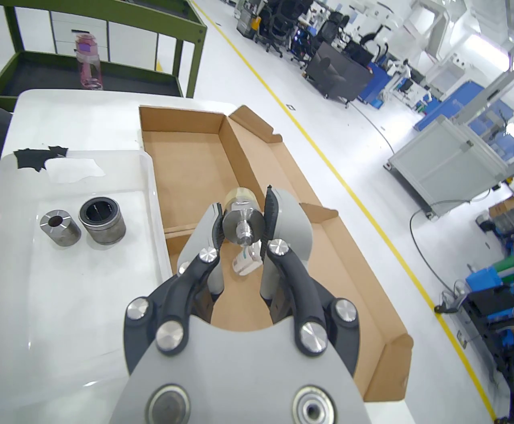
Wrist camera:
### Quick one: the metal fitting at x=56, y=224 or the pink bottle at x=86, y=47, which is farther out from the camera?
That's the pink bottle.

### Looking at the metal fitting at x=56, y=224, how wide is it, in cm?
Something like 4.1 centimetres.

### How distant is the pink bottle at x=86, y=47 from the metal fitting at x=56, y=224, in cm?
69.5 centimetres

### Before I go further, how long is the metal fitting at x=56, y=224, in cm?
Around 6.0 centimetres long.

